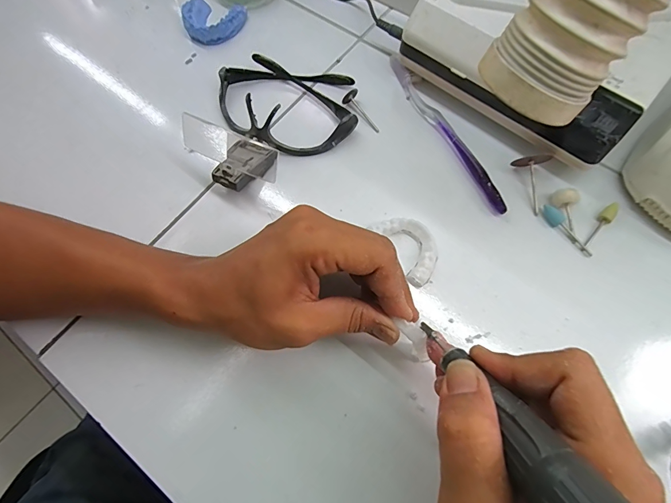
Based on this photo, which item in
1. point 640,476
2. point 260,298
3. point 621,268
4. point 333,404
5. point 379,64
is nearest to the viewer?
point 640,476

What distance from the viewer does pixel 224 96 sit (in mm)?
355

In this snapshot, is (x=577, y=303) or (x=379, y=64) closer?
(x=577, y=303)

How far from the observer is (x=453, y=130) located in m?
0.33

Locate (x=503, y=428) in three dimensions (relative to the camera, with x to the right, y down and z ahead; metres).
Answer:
(0.069, 0.073, 0.154)

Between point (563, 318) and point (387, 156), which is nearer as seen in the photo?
point (563, 318)

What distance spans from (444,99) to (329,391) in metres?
0.28

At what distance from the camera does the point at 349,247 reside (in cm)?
20.8

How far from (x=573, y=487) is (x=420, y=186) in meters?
0.23

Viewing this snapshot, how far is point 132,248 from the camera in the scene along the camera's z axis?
0.836 ft

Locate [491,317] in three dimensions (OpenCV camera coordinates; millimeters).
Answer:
(114, 48, 272)

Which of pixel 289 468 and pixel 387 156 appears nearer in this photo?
pixel 289 468

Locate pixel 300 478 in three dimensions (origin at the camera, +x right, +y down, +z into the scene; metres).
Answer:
(-0.023, 0.148, 0.243)

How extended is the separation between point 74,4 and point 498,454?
0.68 meters

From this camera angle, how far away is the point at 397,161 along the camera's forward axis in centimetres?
32.6

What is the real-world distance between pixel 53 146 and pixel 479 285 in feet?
2.52

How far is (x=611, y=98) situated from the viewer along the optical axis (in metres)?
0.26

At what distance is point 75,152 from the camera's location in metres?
0.71

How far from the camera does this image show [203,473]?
0.24m

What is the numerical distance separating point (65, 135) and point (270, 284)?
70.1cm

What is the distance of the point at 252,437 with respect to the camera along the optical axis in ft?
0.82

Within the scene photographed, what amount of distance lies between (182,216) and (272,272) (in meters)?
0.15

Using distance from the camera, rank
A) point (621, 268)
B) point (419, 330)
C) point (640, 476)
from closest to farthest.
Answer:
point (640, 476)
point (419, 330)
point (621, 268)
